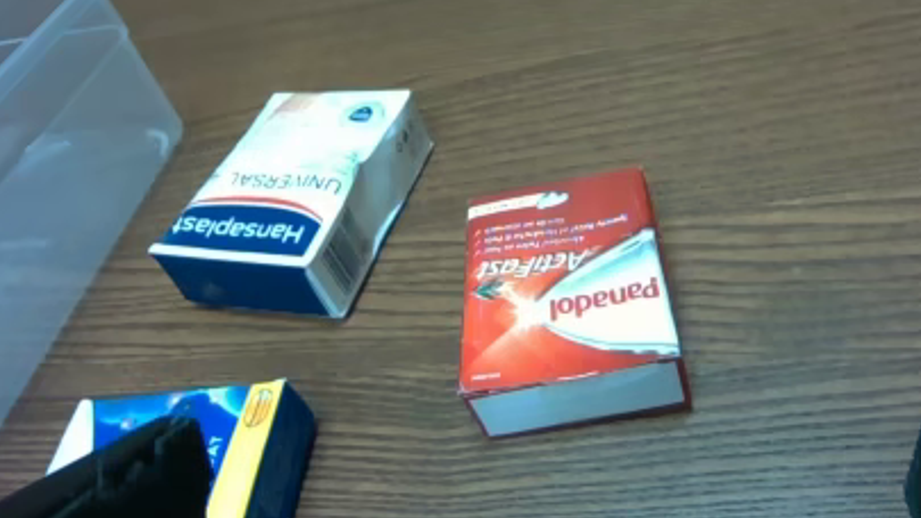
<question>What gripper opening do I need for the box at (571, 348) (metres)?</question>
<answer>0.067 metres</answer>
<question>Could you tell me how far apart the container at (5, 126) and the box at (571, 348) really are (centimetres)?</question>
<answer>25.1 centimetres</answer>
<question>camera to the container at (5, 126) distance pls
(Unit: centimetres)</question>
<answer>30.0 centimetres</answer>
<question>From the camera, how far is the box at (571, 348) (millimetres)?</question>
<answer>232 millimetres</answer>
